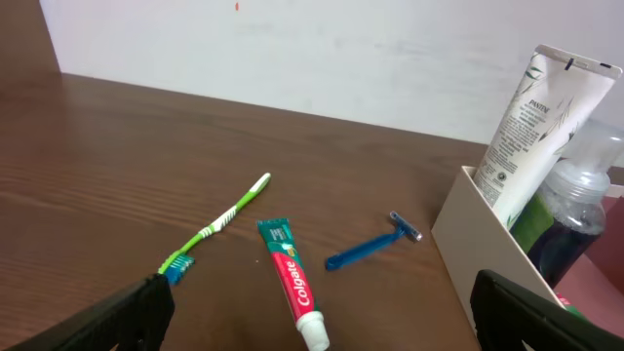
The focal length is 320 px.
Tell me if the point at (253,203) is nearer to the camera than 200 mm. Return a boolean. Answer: false
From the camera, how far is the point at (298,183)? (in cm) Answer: 41.6 cm
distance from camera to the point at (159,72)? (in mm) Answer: 591 mm
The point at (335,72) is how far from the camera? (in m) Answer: 0.557 m
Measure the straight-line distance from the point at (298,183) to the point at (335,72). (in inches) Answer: 9.7 in
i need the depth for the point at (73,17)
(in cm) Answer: 54.9 cm
